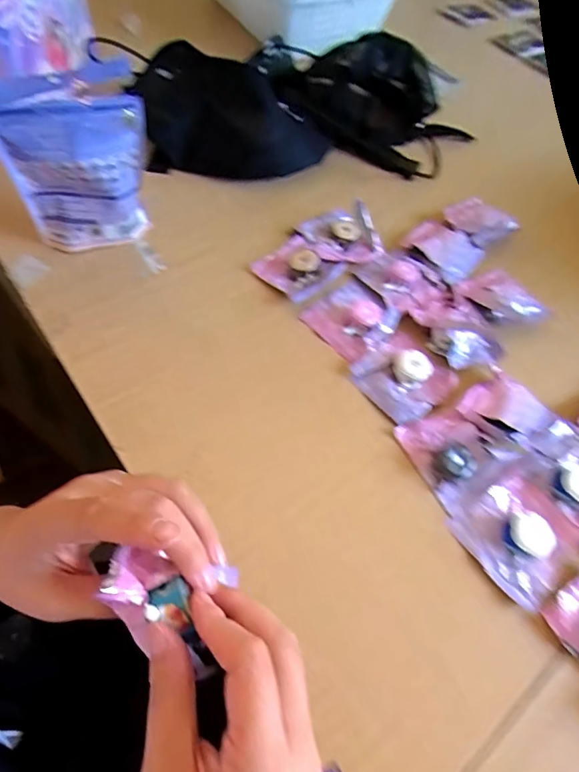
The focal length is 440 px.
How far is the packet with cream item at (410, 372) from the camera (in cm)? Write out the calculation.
Opposite edges: (368, 353), (428, 413)
Real span ≈ 8.5 cm
Span in pixels = √((428 − 368)² + (413 − 353)²) = 85 px
Distance = focal length × real span / span in pixels = 440 × 8.5 / 85 = 44.0 cm
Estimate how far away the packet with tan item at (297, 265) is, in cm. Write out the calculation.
Opposite edges: (250, 270), (345, 265)
Real span ≈ 10.7 cm
Span in pixels = √((345 − 250)² + (270 − 265)²) = 95 px
Distance = focal length × real span / span in pixels = 440 × 10.7 / 95 = 49.6 cm
